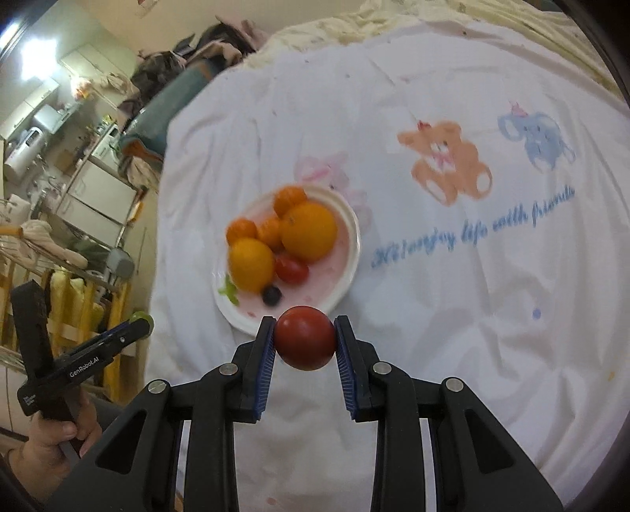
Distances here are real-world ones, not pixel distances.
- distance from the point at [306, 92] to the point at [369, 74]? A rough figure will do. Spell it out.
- fourteen centimetres
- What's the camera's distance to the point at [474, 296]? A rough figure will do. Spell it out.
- eighteen centimetres
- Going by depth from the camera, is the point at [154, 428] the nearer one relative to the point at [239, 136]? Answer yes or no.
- yes
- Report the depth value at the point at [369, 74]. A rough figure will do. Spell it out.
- thirty-six centimetres
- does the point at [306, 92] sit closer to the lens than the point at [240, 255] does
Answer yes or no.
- no
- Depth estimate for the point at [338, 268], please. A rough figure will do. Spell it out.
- twenty-six centimetres
